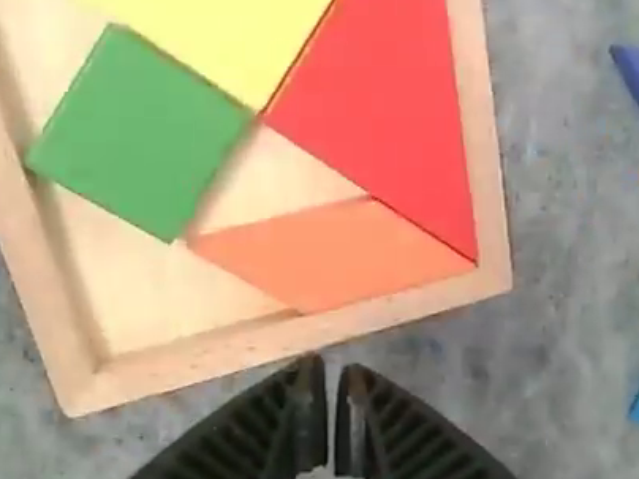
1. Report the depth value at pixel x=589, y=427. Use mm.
Roughly 226 mm.
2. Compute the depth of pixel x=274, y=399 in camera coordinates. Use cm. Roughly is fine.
Roughly 12 cm.
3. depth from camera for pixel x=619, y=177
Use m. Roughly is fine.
Roughly 0.21 m.
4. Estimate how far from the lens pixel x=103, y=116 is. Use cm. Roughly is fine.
Roughly 16 cm.
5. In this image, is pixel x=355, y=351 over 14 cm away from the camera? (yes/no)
Yes.
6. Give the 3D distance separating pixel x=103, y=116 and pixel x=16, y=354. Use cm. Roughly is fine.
Roughly 6 cm.
